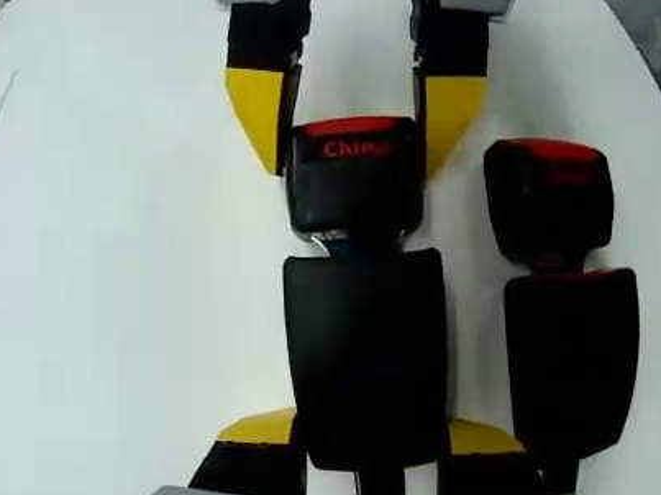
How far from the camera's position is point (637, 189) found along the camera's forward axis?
132mm

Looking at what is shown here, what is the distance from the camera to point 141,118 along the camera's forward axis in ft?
0.56

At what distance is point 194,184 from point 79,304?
9.5cm

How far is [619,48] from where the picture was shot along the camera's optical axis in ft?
0.49

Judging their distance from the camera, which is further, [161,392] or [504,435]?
[161,392]

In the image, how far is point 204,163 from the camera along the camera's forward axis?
0.16 m

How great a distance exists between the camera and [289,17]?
9.8 centimetres

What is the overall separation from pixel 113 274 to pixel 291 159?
0.11 metres

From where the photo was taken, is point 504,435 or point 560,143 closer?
point 504,435

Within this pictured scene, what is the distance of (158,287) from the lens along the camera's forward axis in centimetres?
14.9

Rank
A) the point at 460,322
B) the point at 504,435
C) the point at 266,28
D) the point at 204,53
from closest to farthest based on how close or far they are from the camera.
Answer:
the point at 504,435 < the point at 266,28 < the point at 460,322 < the point at 204,53

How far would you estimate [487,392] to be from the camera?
0.408 feet

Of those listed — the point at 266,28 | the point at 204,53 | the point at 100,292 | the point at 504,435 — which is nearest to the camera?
the point at 504,435

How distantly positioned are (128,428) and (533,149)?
0.733 ft

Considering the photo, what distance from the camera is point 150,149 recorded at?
166mm

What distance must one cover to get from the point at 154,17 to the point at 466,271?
0.27 m

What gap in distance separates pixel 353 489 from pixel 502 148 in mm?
154

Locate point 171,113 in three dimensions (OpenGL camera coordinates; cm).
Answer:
(-9.0, 7.3, -16.9)

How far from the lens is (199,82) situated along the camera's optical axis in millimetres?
171

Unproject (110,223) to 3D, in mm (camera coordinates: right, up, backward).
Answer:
(-119, 13, -160)

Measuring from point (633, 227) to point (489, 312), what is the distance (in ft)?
0.32

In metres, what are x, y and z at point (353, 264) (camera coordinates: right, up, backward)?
(0.007, -0.005, -0.109)

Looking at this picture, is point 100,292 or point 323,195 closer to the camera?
point 323,195
